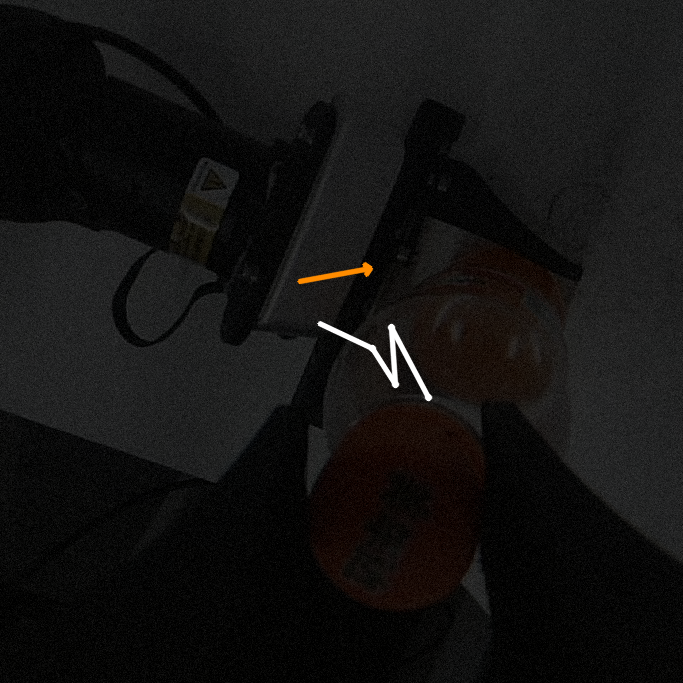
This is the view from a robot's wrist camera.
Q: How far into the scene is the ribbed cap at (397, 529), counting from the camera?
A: 10.6 centimeters.
